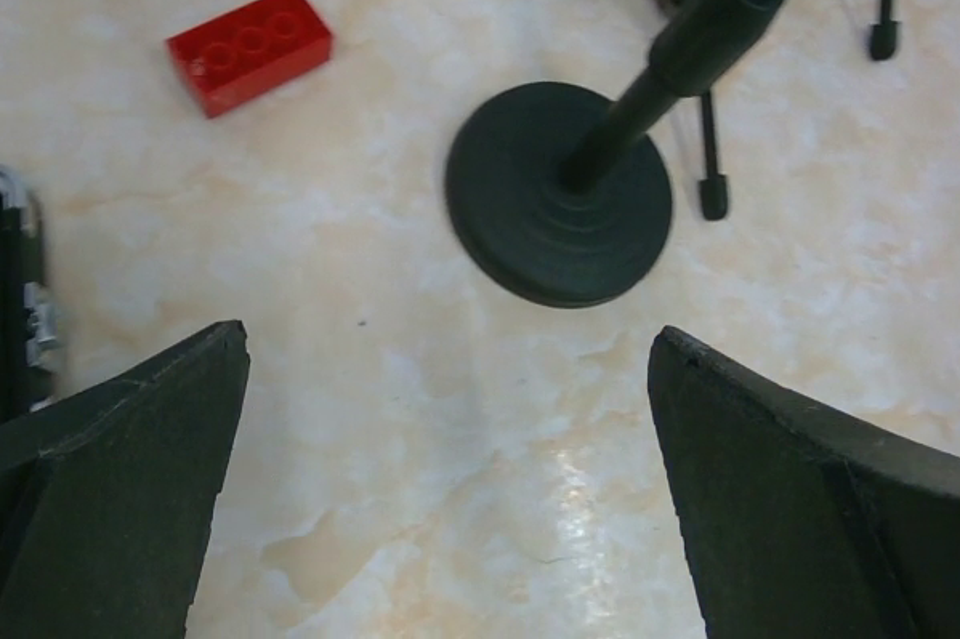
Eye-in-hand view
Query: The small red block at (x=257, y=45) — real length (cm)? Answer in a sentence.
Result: At full length, the small red block at (x=257, y=45) measures close to 6.5 centimetres.
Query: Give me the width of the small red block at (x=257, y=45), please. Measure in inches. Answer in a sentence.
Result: The real-world width of the small red block at (x=257, y=45) is close to 1.4 inches.
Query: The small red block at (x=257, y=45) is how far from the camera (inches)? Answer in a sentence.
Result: In camera coordinates, the small red block at (x=257, y=45) has a depth of 11.7 inches.
